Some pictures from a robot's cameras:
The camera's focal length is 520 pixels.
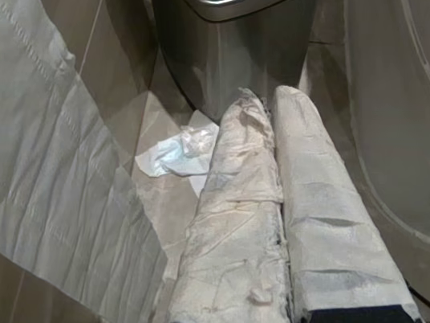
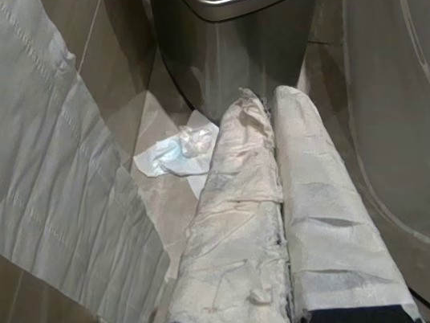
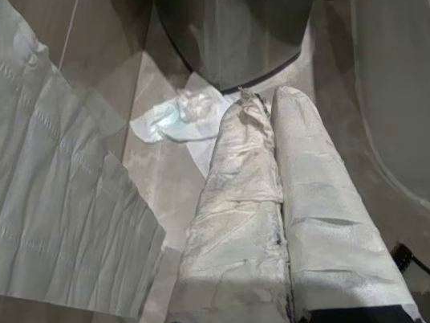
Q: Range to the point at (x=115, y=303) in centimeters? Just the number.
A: 45.3
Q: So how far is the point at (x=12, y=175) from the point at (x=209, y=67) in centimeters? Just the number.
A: 53.6
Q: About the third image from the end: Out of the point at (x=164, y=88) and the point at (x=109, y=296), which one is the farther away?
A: point at (x=164, y=88)
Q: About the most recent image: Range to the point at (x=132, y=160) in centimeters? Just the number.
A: 78.0
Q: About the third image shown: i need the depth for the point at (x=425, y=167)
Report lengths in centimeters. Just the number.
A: 69.5
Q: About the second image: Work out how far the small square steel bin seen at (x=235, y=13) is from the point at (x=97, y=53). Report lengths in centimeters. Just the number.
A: 17.3
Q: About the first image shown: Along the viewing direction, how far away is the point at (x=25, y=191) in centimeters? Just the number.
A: 23.9
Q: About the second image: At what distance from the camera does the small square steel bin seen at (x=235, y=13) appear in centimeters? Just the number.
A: 58.2
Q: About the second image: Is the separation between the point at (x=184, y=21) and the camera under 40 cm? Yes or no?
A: No.
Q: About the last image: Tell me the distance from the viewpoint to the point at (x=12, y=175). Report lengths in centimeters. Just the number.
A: 21.9
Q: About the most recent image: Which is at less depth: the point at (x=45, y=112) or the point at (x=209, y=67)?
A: point at (x=45, y=112)
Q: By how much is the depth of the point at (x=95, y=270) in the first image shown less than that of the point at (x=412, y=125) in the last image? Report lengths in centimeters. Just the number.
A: 30.2
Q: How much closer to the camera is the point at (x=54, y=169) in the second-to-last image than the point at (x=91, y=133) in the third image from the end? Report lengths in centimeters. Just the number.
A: 4.7
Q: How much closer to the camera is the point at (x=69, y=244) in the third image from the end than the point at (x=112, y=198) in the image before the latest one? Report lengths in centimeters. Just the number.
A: 7.3
